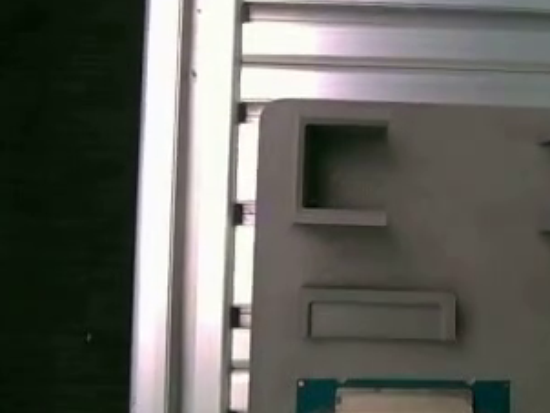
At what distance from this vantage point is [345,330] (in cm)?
26.4

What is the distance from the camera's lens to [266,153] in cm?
28.1

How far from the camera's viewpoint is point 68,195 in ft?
3.794

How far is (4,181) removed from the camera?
1167 mm

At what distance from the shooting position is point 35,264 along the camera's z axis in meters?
1.158

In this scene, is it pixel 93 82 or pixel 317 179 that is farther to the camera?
pixel 93 82

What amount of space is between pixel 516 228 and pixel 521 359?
0.164 ft

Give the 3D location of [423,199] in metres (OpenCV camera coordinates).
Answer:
(0.057, -0.003, 0.274)

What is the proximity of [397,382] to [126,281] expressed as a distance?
101.3 centimetres

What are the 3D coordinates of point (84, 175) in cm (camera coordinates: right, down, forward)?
(-29.1, -4.9, 115.5)

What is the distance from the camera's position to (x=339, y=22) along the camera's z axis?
28.5cm

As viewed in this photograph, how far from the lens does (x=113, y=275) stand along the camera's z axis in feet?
3.757

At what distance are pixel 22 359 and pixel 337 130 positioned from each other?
102.2 centimetres

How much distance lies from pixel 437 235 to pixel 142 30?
3.157 ft

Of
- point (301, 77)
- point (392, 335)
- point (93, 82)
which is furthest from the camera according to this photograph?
point (93, 82)

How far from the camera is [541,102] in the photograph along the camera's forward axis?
0.907ft

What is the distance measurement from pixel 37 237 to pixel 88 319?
14.9 centimetres

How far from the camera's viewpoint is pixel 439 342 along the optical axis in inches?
10.69

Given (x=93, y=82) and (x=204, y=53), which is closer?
(x=204, y=53)

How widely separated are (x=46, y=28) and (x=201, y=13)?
958mm

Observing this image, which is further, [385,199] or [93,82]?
[93,82]

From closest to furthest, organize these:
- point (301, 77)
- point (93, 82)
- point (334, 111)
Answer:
point (334, 111) → point (301, 77) → point (93, 82)

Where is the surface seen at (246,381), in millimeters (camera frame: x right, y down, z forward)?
(-10, 67, 285)
